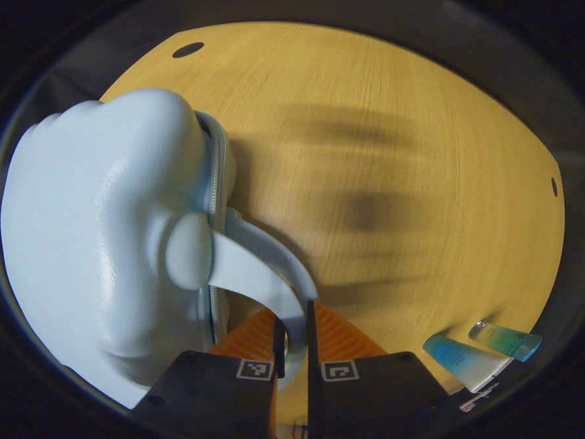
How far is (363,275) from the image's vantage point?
18.7cm

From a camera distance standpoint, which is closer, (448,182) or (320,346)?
(320,346)

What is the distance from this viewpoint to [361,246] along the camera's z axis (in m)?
0.188

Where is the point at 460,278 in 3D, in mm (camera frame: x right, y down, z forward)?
(206, 83, 186)

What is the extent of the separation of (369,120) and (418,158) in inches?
2.82

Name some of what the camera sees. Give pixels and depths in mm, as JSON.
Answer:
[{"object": "table", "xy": [404, 144], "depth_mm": 193}]

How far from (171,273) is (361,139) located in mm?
207

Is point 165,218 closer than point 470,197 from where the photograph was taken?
Yes

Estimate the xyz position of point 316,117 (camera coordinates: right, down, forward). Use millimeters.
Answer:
(24, -121, 194)

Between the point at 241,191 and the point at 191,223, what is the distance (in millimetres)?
114

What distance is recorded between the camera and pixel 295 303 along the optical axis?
10.1cm

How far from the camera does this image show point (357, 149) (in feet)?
0.630

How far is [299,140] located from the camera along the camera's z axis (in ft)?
0.633

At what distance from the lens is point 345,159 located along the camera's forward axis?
0.629 feet

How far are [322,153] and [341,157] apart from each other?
0.019 m

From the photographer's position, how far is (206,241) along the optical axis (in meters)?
0.084

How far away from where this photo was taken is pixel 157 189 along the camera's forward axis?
2.65 inches

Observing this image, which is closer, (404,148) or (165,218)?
(165,218)
